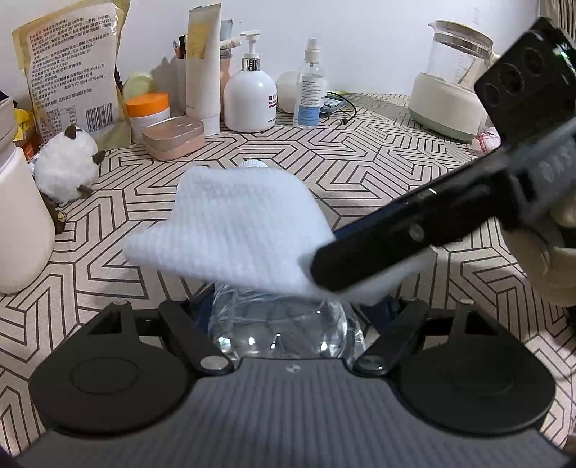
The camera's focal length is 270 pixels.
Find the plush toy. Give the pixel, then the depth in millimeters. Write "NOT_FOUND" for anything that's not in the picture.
[67, 173], 196mm
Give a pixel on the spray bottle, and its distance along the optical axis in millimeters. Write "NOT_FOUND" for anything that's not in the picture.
[310, 94], 354mm
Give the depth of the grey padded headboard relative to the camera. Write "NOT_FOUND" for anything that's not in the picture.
NOT_FOUND
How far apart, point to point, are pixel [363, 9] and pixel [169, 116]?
527mm
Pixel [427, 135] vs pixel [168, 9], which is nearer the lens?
pixel [168, 9]
